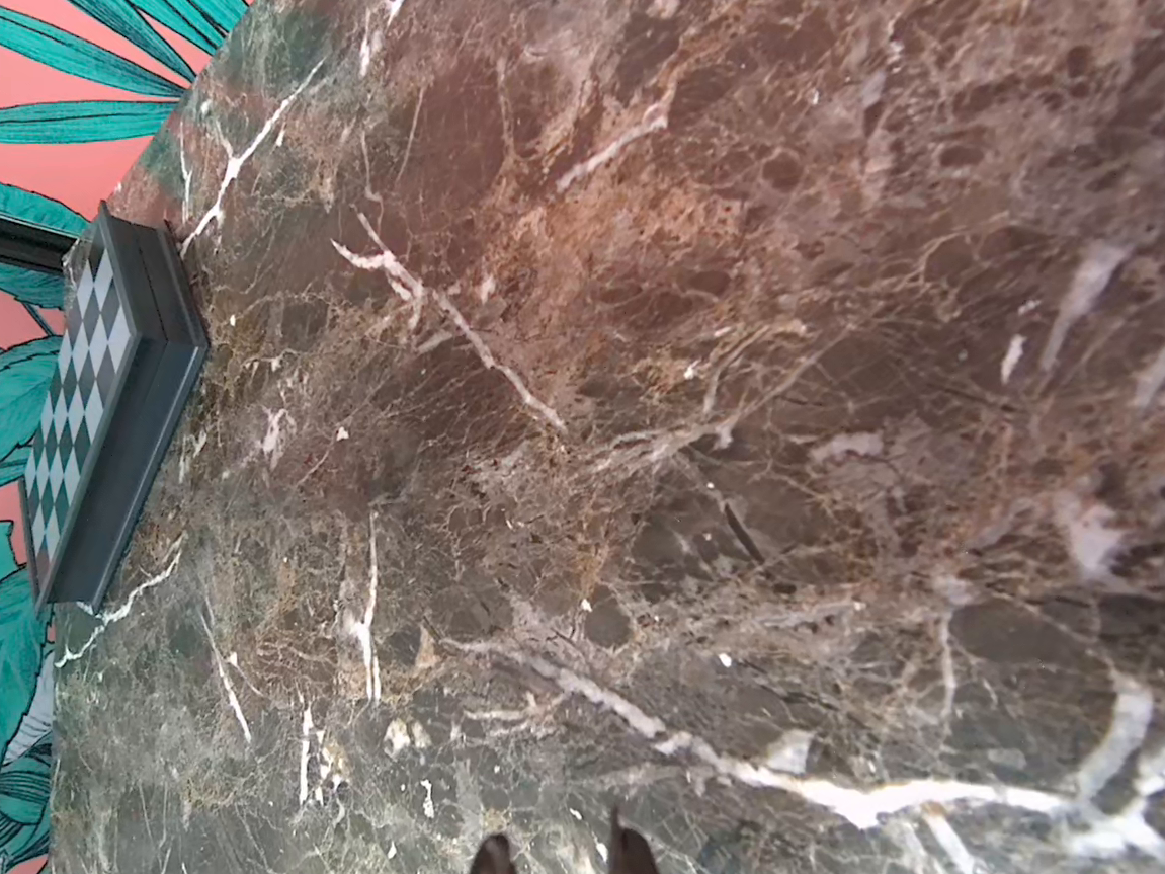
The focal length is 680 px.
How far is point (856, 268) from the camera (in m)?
0.158
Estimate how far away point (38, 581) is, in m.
0.488
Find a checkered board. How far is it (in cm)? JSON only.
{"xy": [133, 337], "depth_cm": 38.0}
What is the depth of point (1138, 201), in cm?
12.5
